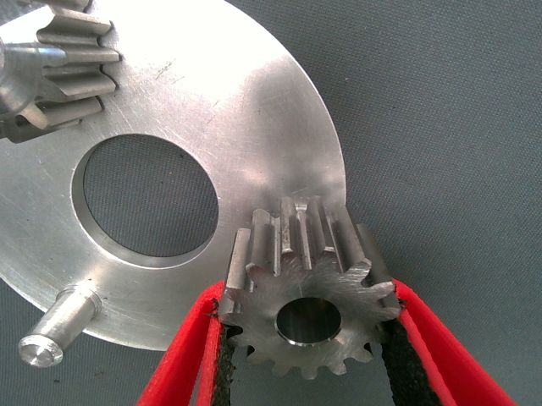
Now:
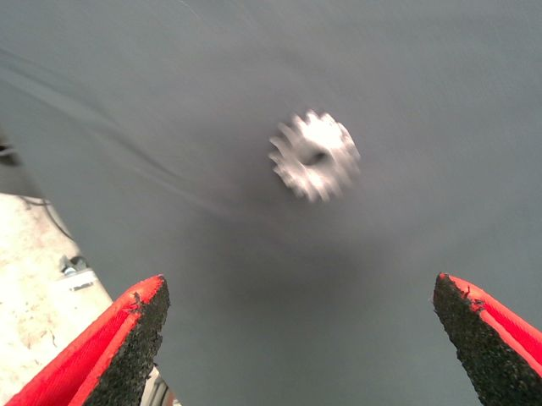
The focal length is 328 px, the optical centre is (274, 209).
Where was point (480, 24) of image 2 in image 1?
out of view
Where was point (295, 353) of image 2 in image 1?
out of view
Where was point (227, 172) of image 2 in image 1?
out of view
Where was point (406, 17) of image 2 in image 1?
out of view
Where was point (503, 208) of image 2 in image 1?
out of view
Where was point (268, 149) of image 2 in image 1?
out of view
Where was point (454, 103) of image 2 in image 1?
out of view
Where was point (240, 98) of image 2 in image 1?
out of view
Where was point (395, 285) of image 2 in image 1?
out of view
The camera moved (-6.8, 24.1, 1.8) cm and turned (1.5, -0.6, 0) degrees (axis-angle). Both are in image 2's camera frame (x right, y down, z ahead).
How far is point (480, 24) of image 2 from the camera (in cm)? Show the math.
Match in image 1: out of view, so can't triangulate
Estimated depth ≈ 16.1 cm
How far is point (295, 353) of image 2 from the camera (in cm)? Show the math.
Match in image 1: out of view, so can't triangulate
Estimated depth ≈ 24.5 cm
